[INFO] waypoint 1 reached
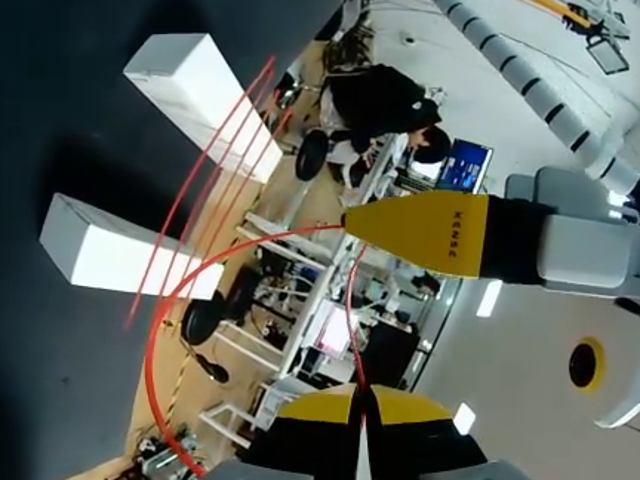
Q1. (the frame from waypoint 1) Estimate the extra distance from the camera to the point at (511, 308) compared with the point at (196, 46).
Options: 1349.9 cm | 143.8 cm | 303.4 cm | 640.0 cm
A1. 303.4 cm

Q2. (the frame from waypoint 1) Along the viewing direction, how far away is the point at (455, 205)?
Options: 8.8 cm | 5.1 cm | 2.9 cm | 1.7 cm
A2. 8.8 cm

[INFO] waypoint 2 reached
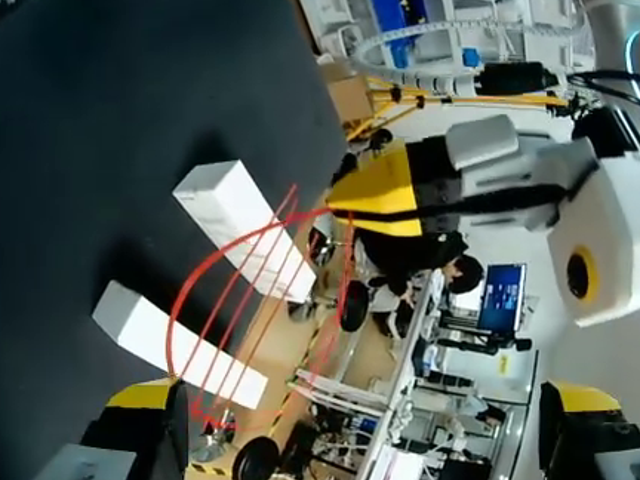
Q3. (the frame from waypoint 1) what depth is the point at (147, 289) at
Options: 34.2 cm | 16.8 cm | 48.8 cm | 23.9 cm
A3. 34.2 cm

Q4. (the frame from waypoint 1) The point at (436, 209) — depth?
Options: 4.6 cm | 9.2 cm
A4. 9.2 cm

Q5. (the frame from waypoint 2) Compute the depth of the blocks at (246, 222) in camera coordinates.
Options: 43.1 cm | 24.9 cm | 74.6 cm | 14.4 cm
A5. 43.1 cm

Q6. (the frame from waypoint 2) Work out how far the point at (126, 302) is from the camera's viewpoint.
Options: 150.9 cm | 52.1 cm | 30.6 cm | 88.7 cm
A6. 30.6 cm

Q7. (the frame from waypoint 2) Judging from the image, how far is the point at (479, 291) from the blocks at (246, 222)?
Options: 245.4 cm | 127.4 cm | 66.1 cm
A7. 245.4 cm

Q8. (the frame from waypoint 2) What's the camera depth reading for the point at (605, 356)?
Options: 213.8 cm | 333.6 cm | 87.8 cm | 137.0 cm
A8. 213.8 cm

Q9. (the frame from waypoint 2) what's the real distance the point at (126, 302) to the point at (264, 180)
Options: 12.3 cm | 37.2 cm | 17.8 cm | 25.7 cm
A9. 37.2 cm

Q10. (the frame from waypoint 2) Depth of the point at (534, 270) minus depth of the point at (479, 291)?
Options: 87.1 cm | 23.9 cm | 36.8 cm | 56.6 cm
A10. 87.1 cm

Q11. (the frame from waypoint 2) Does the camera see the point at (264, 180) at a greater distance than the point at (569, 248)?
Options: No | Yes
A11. Yes

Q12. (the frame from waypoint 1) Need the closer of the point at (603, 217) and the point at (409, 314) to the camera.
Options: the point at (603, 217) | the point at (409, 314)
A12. the point at (603, 217)

